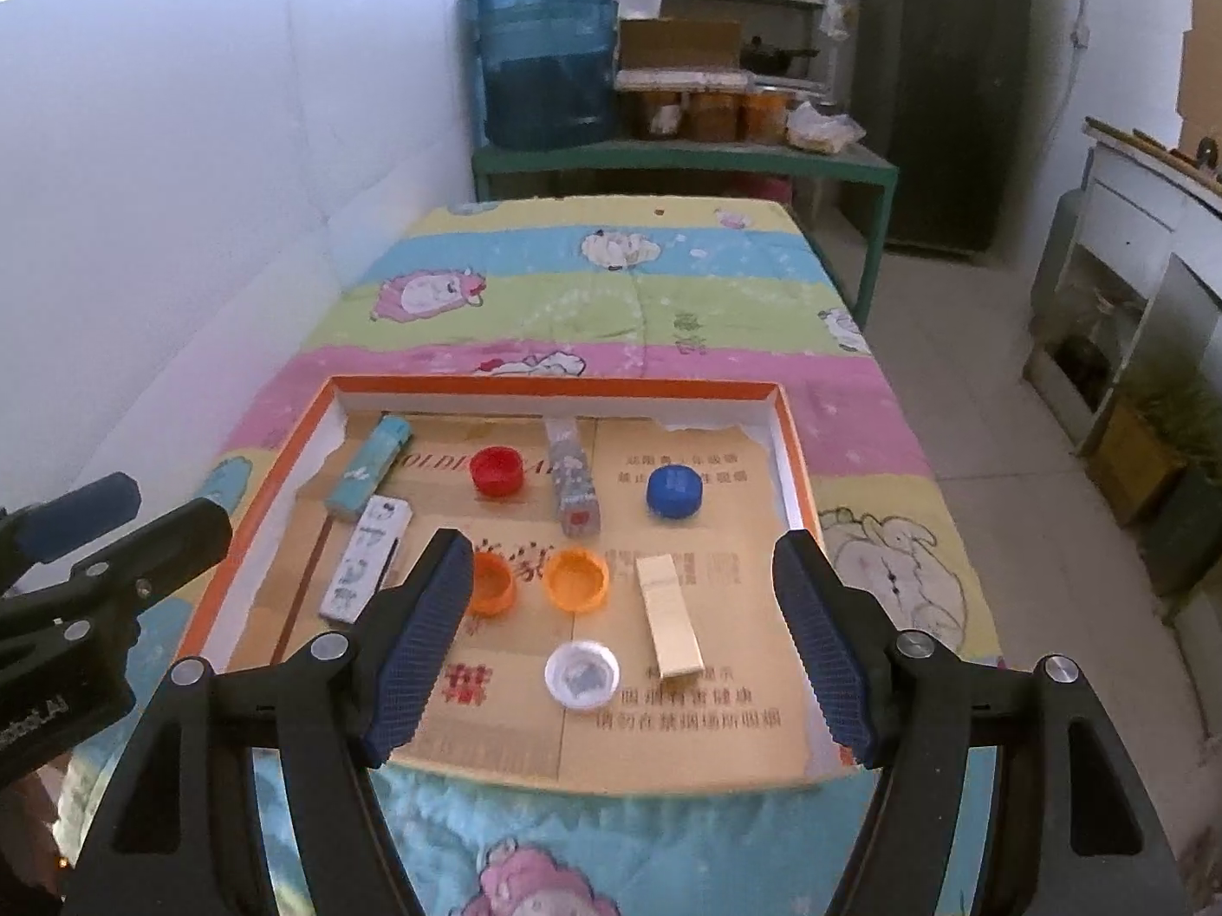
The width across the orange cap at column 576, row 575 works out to 31 mm.
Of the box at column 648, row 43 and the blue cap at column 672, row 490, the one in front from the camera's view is the blue cap.
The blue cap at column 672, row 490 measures 29 mm across.
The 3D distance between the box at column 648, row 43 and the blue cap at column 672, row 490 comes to 964 mm.
